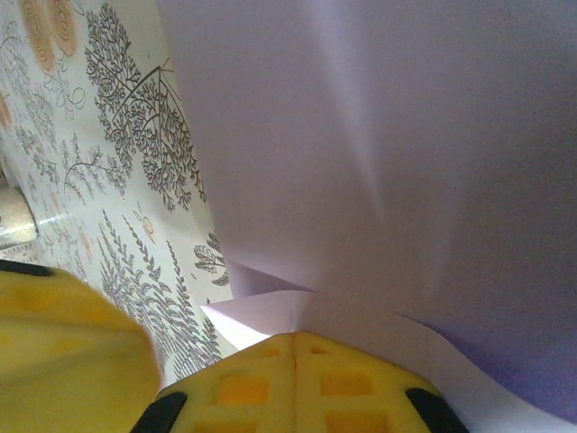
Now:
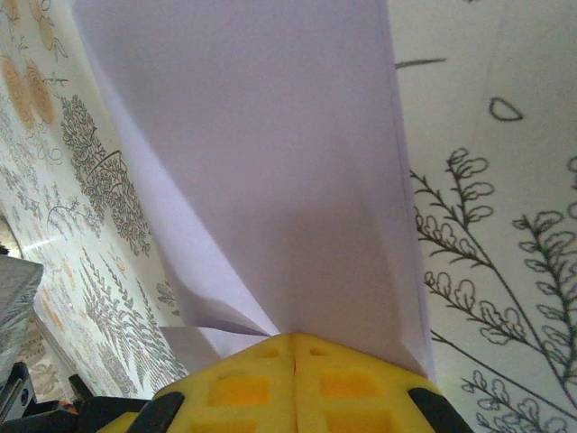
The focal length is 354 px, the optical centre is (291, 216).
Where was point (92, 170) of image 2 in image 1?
[120, 106]
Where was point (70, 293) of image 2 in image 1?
[86, 267]
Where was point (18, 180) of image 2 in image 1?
[35, 141]
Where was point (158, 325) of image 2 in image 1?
[191, 299]
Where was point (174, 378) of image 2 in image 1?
[205, 364]
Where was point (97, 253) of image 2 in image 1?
[120, 215]
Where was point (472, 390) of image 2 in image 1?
moved
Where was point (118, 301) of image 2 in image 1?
[142, 272]
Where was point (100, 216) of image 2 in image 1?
[127, 165]
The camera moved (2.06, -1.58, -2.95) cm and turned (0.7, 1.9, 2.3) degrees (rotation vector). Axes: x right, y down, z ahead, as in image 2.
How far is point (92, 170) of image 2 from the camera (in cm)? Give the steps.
Same point in image 1: (120, 106)
Lens distortion: small
With the camera's turn undone = (120, 106) rotated by (-0.7, -1.9, -2.3) degrees = (102, 116)
Parallax in y = 116 - 170 = -54 px
Pixels from centre = 116 - 216 = -100 px
Depth = (focal length * move down - pixels from centre * move ahead) / parallax = (354 * (-1.58) - (-100) * (-2.95)) / (-54) = (-559.32 - 295) / (-54) = -854.32 / (-54) = 15.8 cm
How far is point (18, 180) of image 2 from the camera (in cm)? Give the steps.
Same point in image 1: (35, 141)
Lens distortion: small
With the camera's turn undone = (35, 141) rotated by (-0.7, -1.9, -2.3) degrees = (15, 154)
Parallax in y = 154 - 180 = -26 px
Pixels from centre = 154 - 216 = -62 px
Depth = (focal length * move down - pixels from centre * move ahead) / parallax = (354 * (-1.58) - (-62) * (-2.95)) / (-26) = (-559.32 - 182.9) / (-26) = -742.22 / (-26) = 28.5 cm
